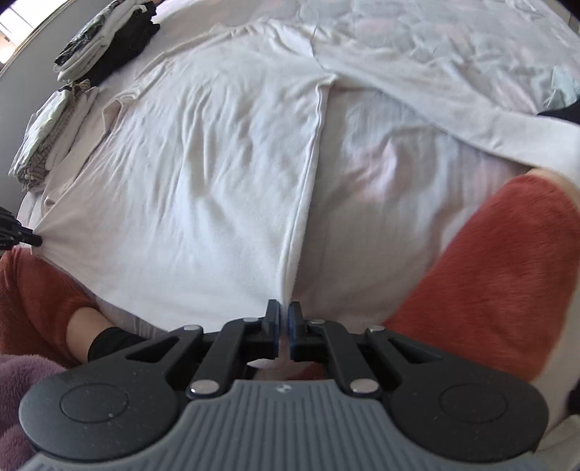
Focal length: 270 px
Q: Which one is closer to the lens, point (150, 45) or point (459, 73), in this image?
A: Point (459, 73).
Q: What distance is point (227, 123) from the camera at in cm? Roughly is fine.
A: Roughly 31 centimetres.
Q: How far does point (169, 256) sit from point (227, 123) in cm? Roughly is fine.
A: Roughly 18 centimetres.
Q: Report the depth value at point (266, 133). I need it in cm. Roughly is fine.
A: Roughly 29 centimetres.
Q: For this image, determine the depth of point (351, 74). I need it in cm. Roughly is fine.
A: Roughly 30 centimetres.
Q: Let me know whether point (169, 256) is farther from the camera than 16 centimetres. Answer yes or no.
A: Yes.
